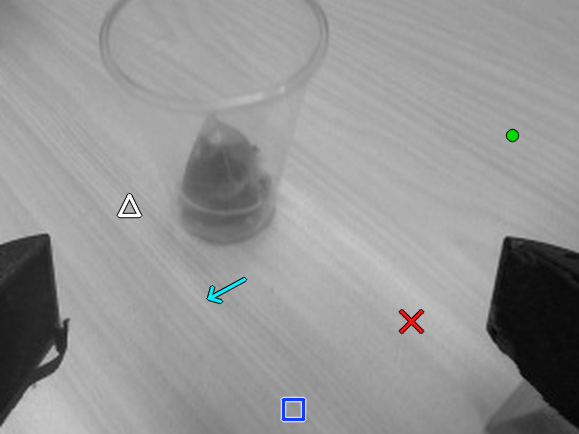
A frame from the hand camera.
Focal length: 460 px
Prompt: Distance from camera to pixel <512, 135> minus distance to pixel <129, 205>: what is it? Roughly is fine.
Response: Roughly 4 cm.

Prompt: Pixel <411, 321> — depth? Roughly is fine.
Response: Roughly 19 cm.

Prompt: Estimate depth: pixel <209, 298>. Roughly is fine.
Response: Roughly 19 cm.

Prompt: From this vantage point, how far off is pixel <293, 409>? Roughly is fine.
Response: Roughly 17 cm.

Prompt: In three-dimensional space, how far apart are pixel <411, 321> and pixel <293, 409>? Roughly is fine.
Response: Roughly 6 cm.

